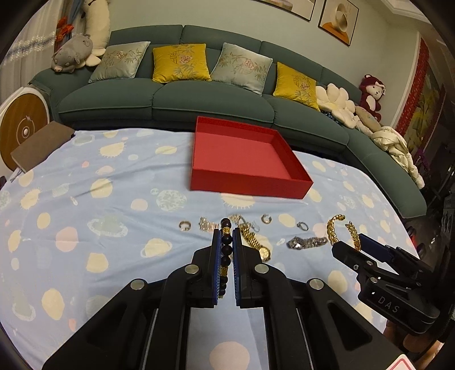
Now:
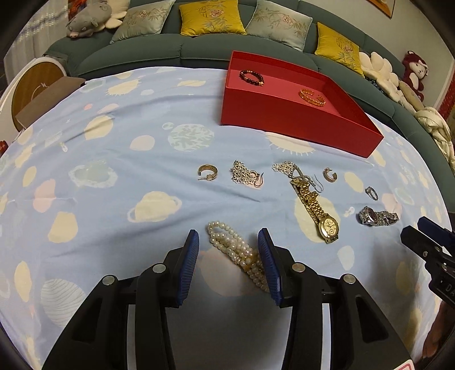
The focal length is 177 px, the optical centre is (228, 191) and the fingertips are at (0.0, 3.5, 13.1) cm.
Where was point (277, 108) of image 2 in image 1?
[227, 178]
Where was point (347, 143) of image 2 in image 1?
[282, 192]
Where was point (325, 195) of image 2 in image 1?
[261, 233]
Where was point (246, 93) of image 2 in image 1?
[206, 171]
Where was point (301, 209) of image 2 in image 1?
[245, 243]
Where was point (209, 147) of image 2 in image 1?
[184, 208]
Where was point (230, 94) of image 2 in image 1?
[196, 172]
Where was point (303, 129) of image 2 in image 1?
[248, 188]
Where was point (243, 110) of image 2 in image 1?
[205, 181]
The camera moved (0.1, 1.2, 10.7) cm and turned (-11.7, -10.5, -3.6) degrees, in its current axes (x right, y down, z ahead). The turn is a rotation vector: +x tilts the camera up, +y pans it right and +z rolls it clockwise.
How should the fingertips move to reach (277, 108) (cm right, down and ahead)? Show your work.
Match in image 1: (227, 178)
Lens distortion: too large to triangulate
Estimated depth ~ 17.4 cm
Right of the camera ~ 5.4 cm
Down from the camera ~ -9.2 cm
Offset = (right, down, depth) - fingertips = (5.4, -9.2, 17.4) - (0.0, 3.5, 13.1) = (5.4, -12.7, 4.3) cm
Between the fingers? no
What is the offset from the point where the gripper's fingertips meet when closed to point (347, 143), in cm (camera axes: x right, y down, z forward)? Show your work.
Match in image 1: (282, 192)
Lens distortion: too large to triangulate
Estimated depth ~ 19.9 cm
Right of the camera ~ 16.5 cm
Down from the camera ~ -6.7 cm
Offset = (right, down, depth) - fingertips = (16.5, -6.7, 19.9) - (0.0, 3.5, 13.1) = (16.5, -10.2, 6.8) cm
Between the fingers? no
